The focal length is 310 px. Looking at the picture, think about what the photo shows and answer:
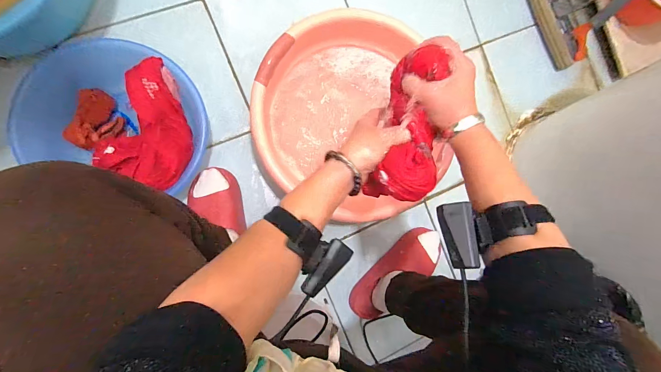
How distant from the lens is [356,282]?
68.5 cm

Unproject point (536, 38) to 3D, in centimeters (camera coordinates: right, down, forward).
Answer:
(52.5, -37.7, 77.8)

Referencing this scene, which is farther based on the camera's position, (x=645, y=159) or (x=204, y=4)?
(x=204, y=4)

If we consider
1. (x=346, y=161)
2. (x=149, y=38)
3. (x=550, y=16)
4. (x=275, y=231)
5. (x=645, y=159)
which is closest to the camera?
(x=275, y=231)

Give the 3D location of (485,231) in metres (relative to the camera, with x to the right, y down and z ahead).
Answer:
(0.158, 0.047, 0.312)

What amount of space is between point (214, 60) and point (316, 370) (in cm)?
61.1

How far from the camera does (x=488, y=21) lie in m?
0.85

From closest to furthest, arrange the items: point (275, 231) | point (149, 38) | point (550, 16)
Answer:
point (275, 231) → point (149, 38) → point (550, 16)

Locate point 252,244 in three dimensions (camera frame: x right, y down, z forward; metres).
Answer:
(-0.077, 0.058, 0.302)

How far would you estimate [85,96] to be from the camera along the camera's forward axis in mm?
553

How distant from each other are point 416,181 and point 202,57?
535 mm

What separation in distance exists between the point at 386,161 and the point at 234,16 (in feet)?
1.76

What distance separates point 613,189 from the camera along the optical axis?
1.923 ft

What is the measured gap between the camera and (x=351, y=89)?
63.5 centimetres

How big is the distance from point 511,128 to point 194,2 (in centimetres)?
78.8

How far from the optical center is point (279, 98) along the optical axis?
596 millimetres

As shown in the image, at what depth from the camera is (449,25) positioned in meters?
0.76

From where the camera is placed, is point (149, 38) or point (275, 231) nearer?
point (275, 231)

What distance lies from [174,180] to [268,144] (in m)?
0.19

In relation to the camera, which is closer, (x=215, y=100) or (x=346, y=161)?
(x=346, y=161)

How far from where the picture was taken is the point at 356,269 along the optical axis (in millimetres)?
686

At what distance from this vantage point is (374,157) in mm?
359

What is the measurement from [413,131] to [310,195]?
5.69 inches
